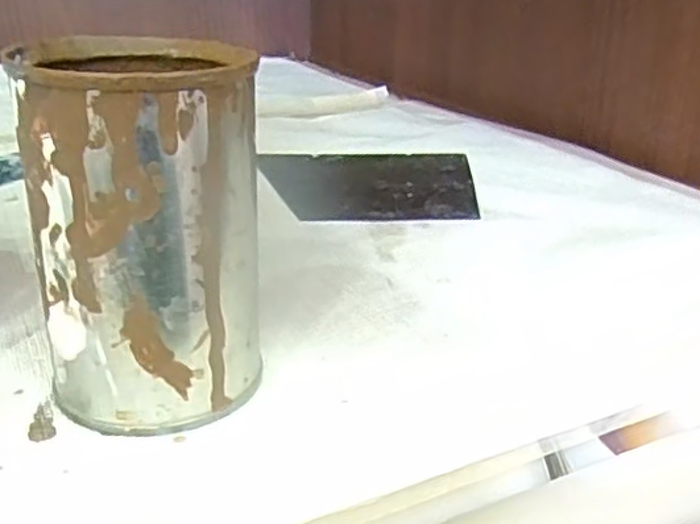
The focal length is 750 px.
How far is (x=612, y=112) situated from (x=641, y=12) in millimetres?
56

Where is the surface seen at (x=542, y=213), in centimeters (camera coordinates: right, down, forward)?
(8.3, -2.1, 32.2)

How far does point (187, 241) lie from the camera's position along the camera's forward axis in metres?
0.168

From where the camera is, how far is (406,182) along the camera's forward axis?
362mm

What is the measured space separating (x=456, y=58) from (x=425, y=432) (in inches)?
17.14

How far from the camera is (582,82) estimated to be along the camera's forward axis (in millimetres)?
449

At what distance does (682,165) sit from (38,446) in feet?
1.111

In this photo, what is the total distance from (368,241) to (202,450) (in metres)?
0.127

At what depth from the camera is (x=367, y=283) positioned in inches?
9.92

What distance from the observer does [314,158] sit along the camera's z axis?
401 millimetres

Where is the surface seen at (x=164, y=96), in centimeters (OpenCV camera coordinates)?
(-3.7, -3.3, 15.2)

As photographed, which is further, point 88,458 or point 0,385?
point 0,385

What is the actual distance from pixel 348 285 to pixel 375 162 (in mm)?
153

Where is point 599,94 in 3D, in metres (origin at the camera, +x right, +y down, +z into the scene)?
(0.147, -0.099, 0.437)

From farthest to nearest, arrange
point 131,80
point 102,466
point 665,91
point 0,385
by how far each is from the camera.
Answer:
point 665,91 > point 0,385 > point 102,466 > point 131,80

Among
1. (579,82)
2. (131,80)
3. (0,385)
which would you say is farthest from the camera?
(579,82)

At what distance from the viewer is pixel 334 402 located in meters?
0.195

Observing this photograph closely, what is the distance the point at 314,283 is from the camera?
0.252 metres

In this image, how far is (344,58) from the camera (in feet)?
2.391

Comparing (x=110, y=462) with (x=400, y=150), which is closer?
(x=110, y=462)

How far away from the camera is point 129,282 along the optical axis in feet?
0.545

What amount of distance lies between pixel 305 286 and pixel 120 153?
106 millimetres

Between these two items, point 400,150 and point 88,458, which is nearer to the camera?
point 88,458
